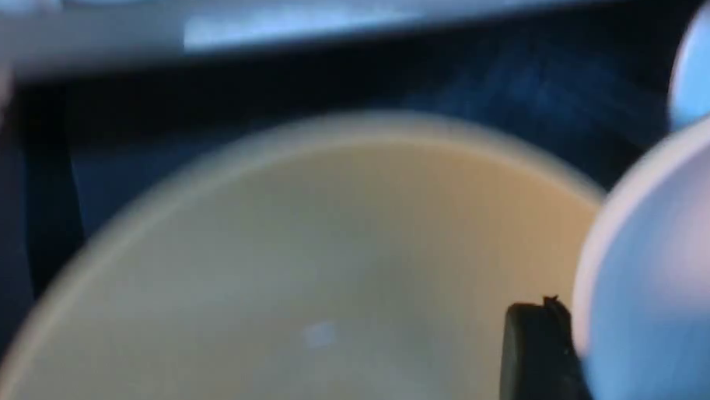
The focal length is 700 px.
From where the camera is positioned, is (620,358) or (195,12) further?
(195,12)

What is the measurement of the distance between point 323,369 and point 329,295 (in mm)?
33

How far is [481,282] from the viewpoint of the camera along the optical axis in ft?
0.748

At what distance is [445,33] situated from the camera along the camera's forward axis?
0.277 meters

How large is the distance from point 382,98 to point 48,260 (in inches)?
5.17

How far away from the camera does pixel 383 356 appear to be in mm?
258

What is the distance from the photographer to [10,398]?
17.8cm

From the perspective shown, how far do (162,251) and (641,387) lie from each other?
0.132 m

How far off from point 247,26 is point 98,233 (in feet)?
0.370

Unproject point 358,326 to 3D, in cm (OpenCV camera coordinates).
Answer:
(0.1, 4.5, 25.3)

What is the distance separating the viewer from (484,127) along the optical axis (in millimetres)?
281

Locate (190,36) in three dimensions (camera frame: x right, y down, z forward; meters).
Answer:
(-0.041, -0.041, 0.176)

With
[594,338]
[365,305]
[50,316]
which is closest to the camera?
[594,338]

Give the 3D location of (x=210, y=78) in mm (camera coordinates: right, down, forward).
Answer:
(-54, -45, 262)

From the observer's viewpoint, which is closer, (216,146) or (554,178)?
(554,178)

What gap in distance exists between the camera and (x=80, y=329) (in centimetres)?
18.6

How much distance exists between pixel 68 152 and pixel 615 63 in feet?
0.712

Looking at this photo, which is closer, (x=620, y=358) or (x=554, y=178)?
(x=620, y=358)

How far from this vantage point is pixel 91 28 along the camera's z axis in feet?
0.564

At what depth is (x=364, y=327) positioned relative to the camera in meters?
0.253

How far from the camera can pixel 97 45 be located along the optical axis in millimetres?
172

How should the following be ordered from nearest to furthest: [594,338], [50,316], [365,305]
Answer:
1. [594,338]
2. [50,316]
3. [365,305]

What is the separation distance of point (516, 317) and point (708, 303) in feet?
0.093
